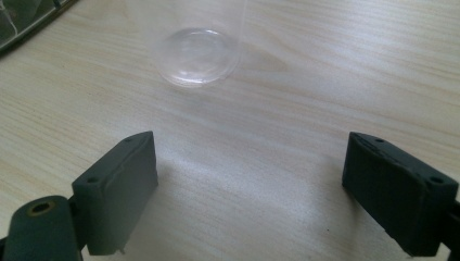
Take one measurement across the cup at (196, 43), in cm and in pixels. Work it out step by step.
Physical size ≈ 5.5 cm
Edge pixels: (148, 43), (239, 43)
Size in pixels = 239 - 148 = 91 px
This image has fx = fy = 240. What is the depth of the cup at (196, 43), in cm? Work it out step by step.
Distance = focal length * physical size / size in pixels = 240 * 5.5 / 91 = 14.5 cm
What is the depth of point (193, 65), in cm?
13.5
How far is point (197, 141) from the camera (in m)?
0.114
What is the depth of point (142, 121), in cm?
12.0
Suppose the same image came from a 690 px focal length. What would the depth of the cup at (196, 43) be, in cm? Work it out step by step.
Distance = focal length * physical size / size in pixels = 690 * 5.5 / 91 = 41.7 cm
